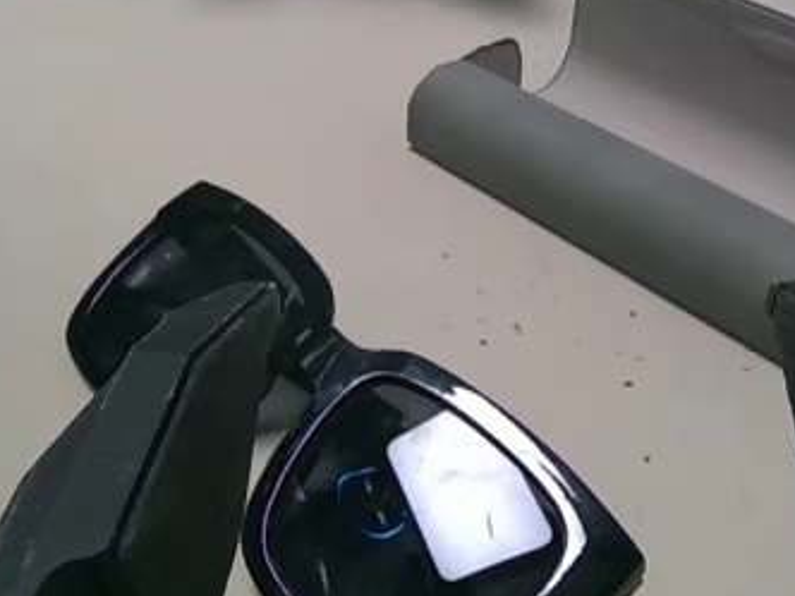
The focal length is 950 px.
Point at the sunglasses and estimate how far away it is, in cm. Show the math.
Position in the image: (369, 455)
Opposite edges: (244, 562), (432, 364)
Size in the image = √((432 − 244)² + (562 − 364)²) = 273 px
True size ≈ 4.9 cm
Distance from the camera = focal length × true size / size in the image = 950 × 4.9 / 273 = 17.1 cm
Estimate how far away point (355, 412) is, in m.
0.18
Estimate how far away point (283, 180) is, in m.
0.27
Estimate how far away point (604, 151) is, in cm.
25.9
